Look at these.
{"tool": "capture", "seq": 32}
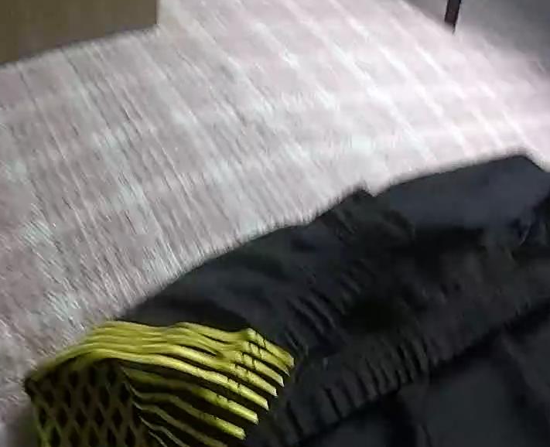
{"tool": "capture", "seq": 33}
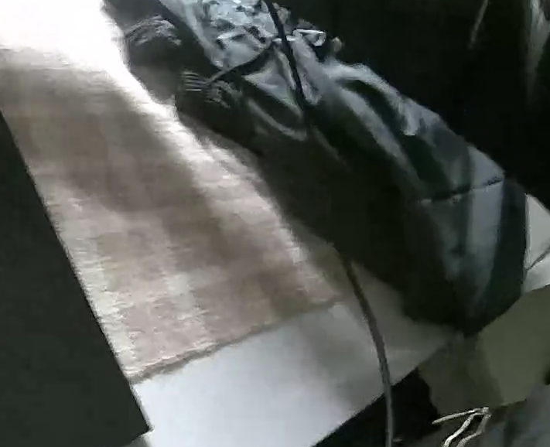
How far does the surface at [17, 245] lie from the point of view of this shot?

167 mm

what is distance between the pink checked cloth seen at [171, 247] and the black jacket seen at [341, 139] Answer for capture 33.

130 mm

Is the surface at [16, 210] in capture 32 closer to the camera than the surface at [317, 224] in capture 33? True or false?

true

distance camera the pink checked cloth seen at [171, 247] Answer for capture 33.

231 mm

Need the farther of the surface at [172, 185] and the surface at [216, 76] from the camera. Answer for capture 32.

the surface at [216, 76]

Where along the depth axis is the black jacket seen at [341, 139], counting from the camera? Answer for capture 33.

296 mm

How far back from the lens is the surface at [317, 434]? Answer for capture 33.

239 mm

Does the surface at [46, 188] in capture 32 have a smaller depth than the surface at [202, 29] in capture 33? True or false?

true

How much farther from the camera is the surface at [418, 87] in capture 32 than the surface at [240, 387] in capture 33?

141 mm

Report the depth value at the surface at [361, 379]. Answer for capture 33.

284 mm

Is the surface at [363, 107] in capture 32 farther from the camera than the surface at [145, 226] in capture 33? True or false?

true

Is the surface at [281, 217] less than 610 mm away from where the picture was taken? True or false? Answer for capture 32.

true

